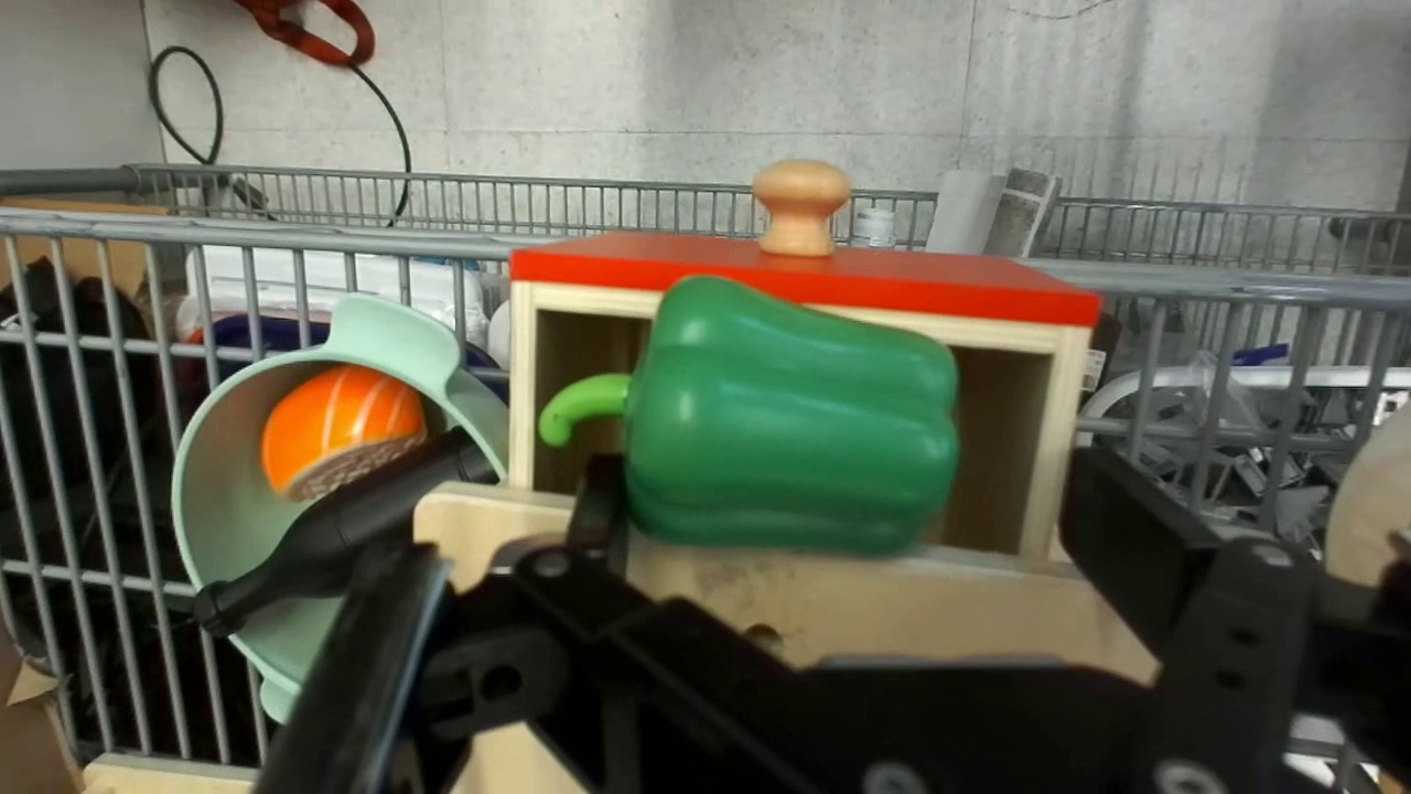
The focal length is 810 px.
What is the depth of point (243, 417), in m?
0.256
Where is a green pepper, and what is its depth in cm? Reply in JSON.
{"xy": [786, 400], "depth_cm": 13.5}
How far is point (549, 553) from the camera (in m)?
0.116
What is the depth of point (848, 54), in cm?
87.3
